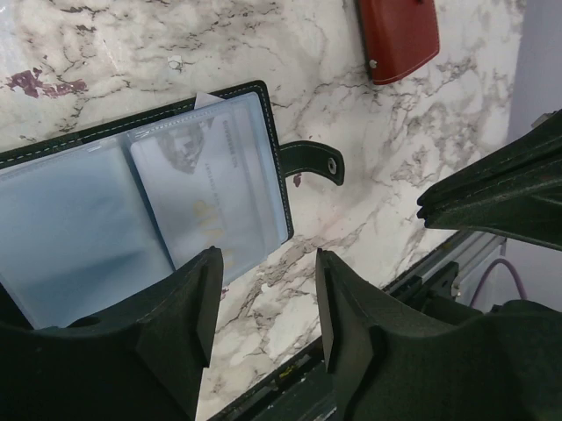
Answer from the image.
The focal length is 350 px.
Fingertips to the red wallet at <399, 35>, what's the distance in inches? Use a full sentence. Measured from the fingertips, the red wallet at <399, 35> is 7.7 in away.
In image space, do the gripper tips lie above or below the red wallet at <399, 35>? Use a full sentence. In the photo, the gripper tips are below the red wallet at <399, 35>.
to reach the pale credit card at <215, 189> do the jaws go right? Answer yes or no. No.
